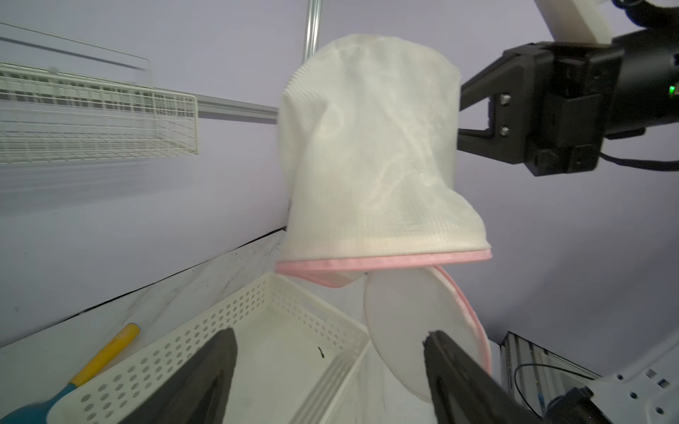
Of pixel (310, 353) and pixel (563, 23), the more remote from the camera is pixel (310, 353).
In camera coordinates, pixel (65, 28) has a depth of 337 mm.
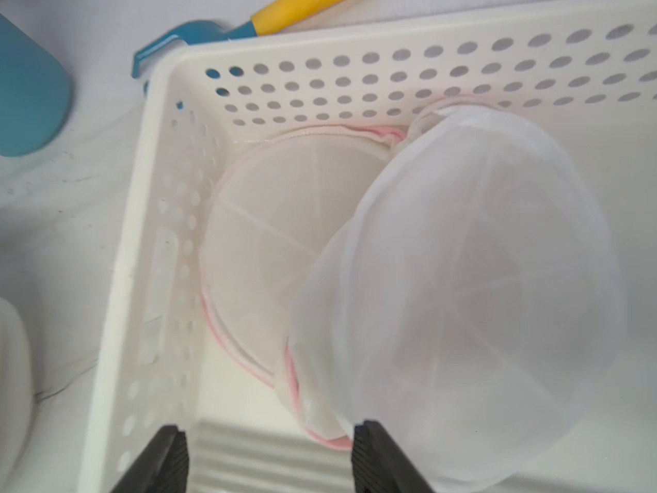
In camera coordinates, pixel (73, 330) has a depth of 238 mm.
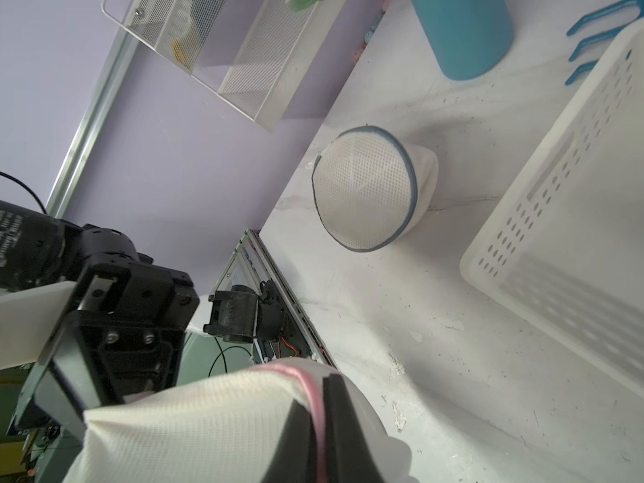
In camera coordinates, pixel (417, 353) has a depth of 362 mm.
